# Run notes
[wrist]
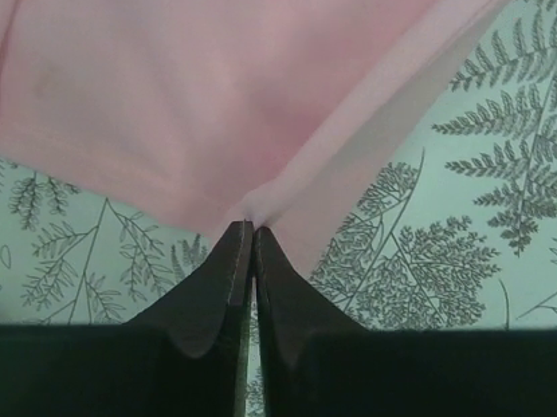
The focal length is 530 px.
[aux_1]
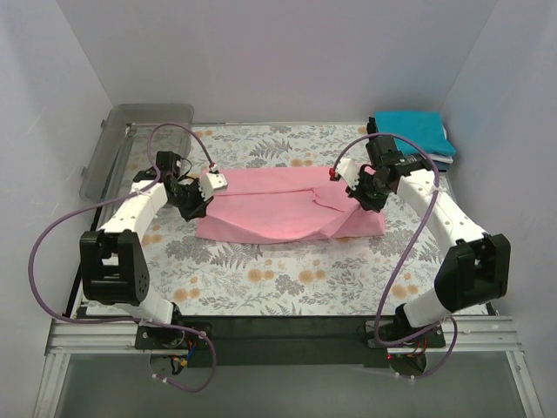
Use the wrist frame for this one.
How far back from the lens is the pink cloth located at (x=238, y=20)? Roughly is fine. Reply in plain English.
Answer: From where the picture was taken, the pink cloth located at (x=238, y=20) is about 20 centimetres away.
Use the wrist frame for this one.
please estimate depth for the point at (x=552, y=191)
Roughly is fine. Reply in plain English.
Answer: The point at (x=552, y=191) sits 23 centimetres from the camera.
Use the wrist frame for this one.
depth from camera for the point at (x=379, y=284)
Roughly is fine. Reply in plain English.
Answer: The point at (x=379, y=284) lies at roughly 24 centimetres from the camera.
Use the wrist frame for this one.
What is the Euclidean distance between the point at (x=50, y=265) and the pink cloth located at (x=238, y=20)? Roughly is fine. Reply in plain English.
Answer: The point at (x=50, y=265) and the pink cloth located at (x=238, y=20) sit about 14 centimetres from each other.
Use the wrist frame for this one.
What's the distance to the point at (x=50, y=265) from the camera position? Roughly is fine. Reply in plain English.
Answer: The point at (x=50, y=265) sits 24 centimetres from the camera.
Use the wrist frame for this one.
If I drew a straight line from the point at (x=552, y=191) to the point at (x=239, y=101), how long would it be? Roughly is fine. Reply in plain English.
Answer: The point at (x=239, y=101) lies at a distance from the point at (x=552, y=191) of about 14 centimetres.
